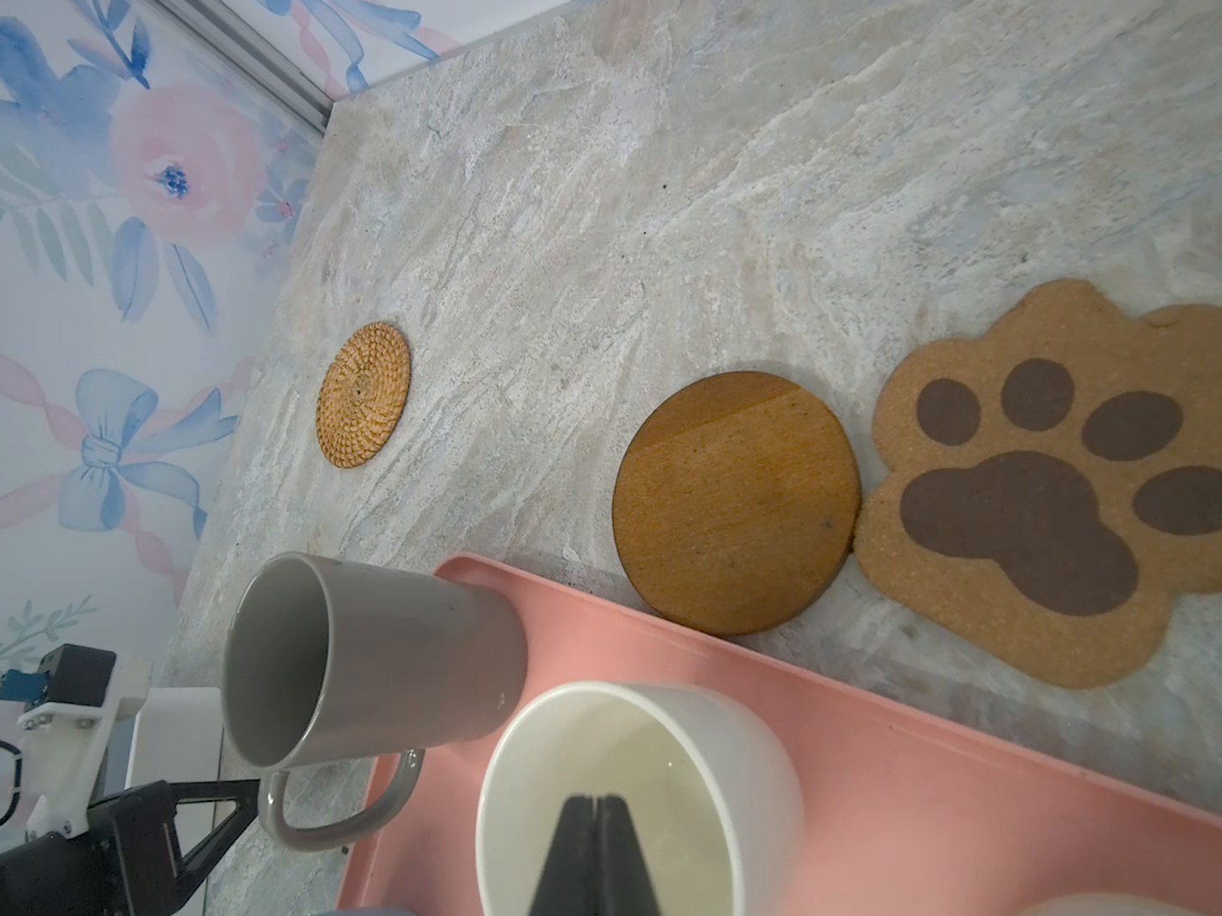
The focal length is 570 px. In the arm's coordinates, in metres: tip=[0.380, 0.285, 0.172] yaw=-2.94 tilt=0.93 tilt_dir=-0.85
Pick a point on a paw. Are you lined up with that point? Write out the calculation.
Paw: at (1059, 486)
Where the gripper would land if it went straight down: (713, 786)
Gap right in the picture ~ 0.090 m
Gap up in the picture ~ 0.081 m
Picture right, in the arm's axes = (cos(yaw), sin(yaw)) = (cos(-2.94), sin(-2.94)) = (-0.980, -0.200)
Picture up, in the arm's axes = (-sin(yaw), cos(yaw)) = (0.200, -0.980)
Move = gap right * picture right + gap up * picture up = 0.090 * (-0.980, -0.200) + 0.081 * (0.200, -0.980) = (-0.072, -0.097) m
Target = tip + move = (0.380, 0.285) + (-0.072, -0.097) = (0.308, 0.188) m
Length of the move = sqrt((-0.072)**2 + (-0.097)**2) = 0.121 m
Lined up (within 0.02 m)? 0.121 >= 0.02, so no
